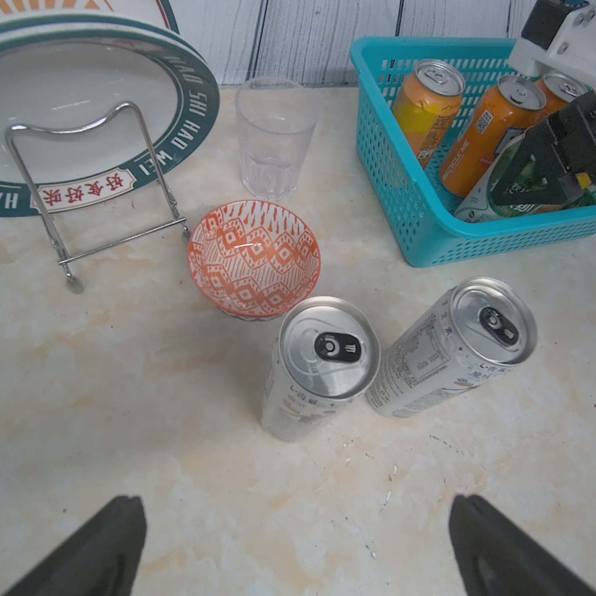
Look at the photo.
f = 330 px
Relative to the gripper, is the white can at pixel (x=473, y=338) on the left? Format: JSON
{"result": false}
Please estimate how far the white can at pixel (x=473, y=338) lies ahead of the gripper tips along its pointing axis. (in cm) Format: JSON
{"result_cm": 9.9}
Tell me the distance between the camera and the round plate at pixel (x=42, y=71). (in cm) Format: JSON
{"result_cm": 17.8}
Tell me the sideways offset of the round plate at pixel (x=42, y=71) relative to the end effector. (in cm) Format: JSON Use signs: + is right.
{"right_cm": -13.1}
